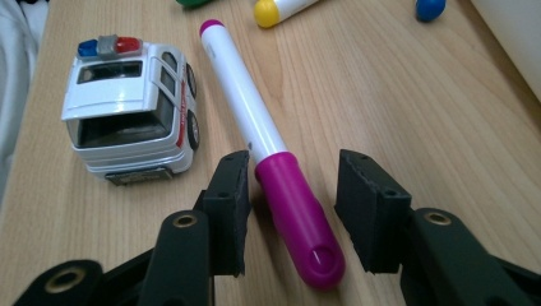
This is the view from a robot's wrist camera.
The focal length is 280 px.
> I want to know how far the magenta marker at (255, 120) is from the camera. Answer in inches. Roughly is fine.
4 inches.
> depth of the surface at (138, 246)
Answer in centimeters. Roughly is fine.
10 centimeters.
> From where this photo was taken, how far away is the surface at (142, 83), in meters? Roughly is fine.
0.09 meters.
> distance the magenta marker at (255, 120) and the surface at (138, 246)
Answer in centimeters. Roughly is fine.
7 centimeters.
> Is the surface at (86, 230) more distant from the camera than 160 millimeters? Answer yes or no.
No.
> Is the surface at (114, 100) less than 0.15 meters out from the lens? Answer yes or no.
Yes.
